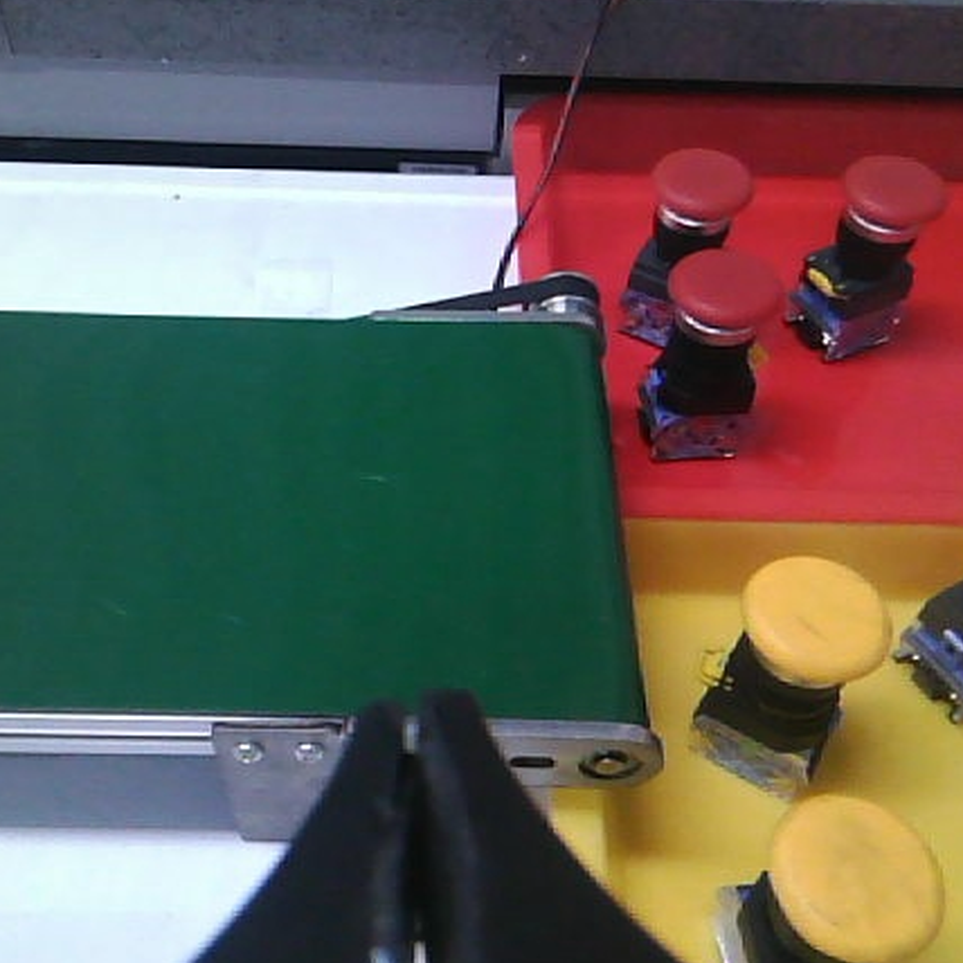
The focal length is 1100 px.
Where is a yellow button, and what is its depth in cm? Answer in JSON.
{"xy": [856, 880], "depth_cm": 24.6}
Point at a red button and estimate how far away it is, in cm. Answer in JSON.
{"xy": [700, 183], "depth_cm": 41.2}
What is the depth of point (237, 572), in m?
0.309
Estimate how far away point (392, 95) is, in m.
0.520
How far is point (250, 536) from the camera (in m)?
0.317
